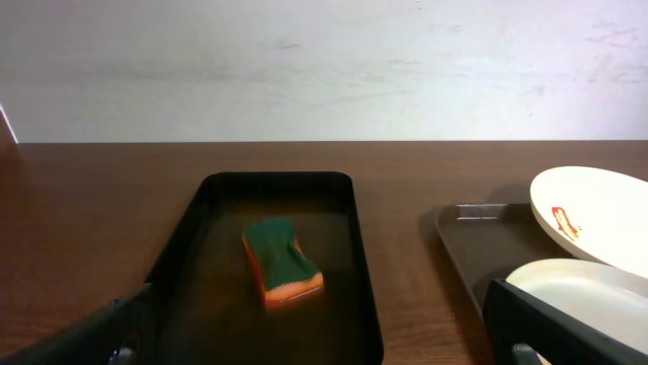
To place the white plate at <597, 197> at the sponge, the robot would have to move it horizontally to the left in the image.
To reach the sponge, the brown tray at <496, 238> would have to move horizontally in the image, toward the left.
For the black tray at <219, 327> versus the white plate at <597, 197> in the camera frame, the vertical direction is down.
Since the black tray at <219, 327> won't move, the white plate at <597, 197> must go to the left in the image to meet it.
